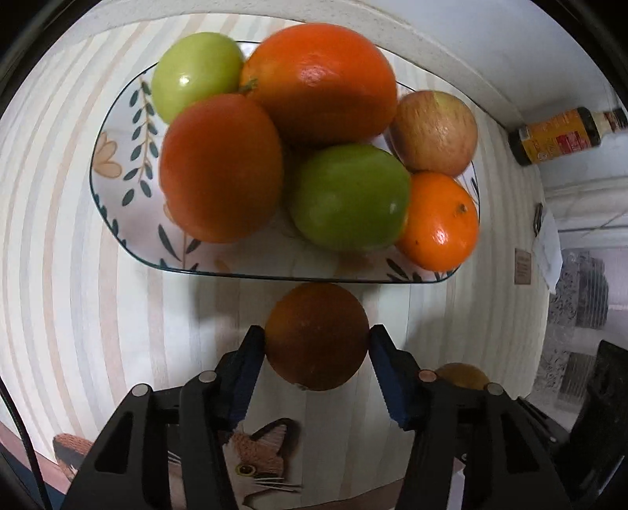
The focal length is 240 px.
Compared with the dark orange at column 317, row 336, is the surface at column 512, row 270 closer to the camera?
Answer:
no
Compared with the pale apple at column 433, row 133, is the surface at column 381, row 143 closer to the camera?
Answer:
no
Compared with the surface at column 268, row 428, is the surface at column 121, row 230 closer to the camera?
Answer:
yes
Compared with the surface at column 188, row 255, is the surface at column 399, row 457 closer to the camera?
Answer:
no
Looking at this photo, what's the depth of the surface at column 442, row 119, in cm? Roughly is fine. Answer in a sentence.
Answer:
Relative to the camera, the surface at column 442, row 119 sits at a depth of 11 cm.
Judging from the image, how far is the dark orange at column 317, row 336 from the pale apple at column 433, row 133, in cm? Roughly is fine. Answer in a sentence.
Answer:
Measured point to point, the dark orange at column 317, row 336 and the pale apple at column 433, row 133 are 13 cm apart.
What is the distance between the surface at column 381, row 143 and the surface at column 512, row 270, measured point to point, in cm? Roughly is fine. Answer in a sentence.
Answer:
Taking depth into account, the surface at column 381, row 143 and the surface at column 512, row 270 are 23 cm apart.
